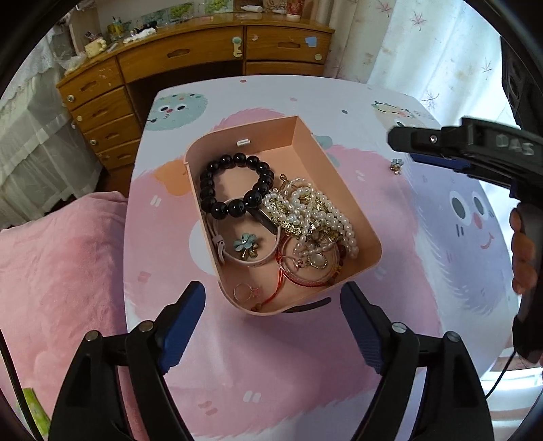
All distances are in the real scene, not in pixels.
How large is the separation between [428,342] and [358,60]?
77.9cm

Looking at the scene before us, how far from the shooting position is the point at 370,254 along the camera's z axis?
16.4 cm

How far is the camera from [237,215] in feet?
0.558

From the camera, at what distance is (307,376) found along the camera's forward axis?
0.151 meters

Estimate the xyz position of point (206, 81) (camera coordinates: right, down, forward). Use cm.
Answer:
(-12.8, -29.7, 32.6)

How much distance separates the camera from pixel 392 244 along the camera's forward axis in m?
0.208

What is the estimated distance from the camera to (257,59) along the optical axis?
2.011 feet

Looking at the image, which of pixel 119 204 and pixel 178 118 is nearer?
pixel 178 118

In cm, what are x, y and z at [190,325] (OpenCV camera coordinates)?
(-3.9, 4.6, 9.0)

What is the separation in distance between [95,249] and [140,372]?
0.434 meters

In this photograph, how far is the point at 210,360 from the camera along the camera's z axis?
151 mm

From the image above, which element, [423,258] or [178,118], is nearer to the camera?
[423,258]

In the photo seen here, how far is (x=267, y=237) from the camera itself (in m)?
0.199

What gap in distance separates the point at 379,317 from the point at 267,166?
0.183 metres

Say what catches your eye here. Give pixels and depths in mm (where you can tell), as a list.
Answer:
- pink blanket (57, 271)
- cartoon-print cloth (339, 372): 152 mm
- teal flower brooch (245, 242): 180 mm
- small loose earring (396, 166): 250 mm
- black bead bracelet (233, 185)
- pink open box (353, 200): 173 mm

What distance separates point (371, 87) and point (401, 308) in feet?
1.604

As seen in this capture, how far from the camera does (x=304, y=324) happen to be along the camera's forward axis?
6.71 inches

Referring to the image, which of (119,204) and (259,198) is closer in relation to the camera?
(259,198)
